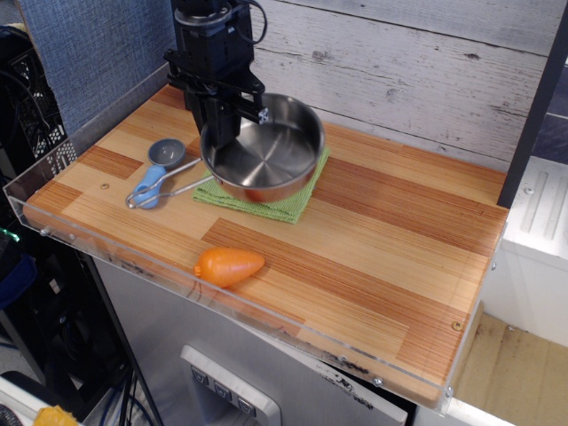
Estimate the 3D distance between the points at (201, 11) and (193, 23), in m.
0.011
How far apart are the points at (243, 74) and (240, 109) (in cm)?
2.6
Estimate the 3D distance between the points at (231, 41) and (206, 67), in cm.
2.7
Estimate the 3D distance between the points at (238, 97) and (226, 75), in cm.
1.9
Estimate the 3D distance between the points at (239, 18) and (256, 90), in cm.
5.6
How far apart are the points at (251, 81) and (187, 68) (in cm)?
5.6
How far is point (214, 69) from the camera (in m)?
0.394
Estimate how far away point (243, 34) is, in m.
0.402
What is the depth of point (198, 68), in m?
0.403
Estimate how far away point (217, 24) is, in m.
0.371
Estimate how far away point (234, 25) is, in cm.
39.1
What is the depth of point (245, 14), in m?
0.395
